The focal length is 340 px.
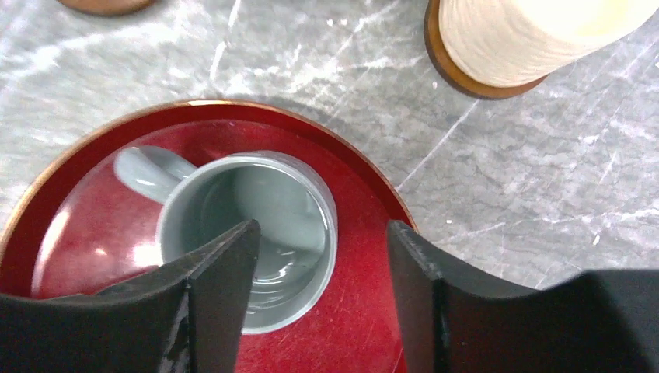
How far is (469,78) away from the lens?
252 millimetres

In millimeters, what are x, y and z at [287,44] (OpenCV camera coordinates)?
(-36, -105, 253)

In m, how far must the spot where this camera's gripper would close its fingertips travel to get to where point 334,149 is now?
0.105

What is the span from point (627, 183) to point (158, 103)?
381mm

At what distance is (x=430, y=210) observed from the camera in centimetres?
26.7

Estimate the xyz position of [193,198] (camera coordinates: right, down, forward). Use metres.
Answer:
(-0.079, 0.008, 0.187)

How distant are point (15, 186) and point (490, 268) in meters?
0.366

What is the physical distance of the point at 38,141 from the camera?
24.2 cm

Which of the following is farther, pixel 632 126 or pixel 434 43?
pixel 632 126

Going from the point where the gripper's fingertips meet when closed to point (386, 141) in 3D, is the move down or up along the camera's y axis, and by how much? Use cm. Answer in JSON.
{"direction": "up", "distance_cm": 5.2}

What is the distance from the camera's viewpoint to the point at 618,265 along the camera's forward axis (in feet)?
0.924

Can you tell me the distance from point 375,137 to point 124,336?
0.734 ft

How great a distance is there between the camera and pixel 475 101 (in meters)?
0.266

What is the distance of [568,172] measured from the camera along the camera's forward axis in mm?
274

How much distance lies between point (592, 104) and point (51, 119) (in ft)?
1.373

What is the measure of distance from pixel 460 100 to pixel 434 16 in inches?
2.59

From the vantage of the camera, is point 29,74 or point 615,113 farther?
point 615,113

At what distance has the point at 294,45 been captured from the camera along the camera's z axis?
253mm

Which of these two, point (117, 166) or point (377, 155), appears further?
point (377, 155)

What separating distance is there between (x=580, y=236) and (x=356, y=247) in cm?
18.8

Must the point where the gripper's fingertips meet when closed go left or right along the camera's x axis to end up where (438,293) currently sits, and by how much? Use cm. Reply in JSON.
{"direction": "right", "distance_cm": 2.9}

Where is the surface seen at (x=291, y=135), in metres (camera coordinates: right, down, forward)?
(-0.033, -0.037, 0.251)

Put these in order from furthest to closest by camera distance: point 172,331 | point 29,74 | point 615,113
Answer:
point 615,113 > point 29,74 > point 172,331

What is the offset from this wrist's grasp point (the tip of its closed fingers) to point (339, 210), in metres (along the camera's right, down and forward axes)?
(0.009, 0.001, 0.109)

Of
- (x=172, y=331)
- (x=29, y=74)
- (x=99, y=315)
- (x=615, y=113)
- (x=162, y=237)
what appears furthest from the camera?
(x=615, y=113)

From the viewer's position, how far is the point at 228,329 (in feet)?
0.359

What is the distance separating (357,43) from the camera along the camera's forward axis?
0.257 meters
